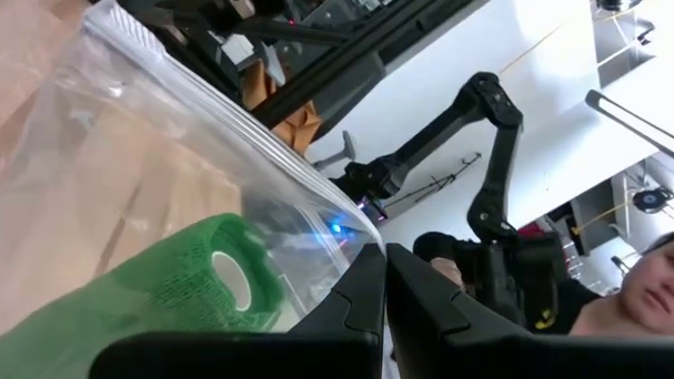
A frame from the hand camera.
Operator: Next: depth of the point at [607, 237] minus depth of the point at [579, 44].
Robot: 1.9 feet
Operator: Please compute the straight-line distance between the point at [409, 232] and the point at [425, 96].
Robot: 4.0 feet
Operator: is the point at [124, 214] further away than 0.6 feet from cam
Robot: yes
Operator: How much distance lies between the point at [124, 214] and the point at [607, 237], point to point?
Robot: 14.1 feet
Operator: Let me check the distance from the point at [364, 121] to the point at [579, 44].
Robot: 6.0 feet
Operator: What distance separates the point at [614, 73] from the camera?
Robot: 10.0 feet
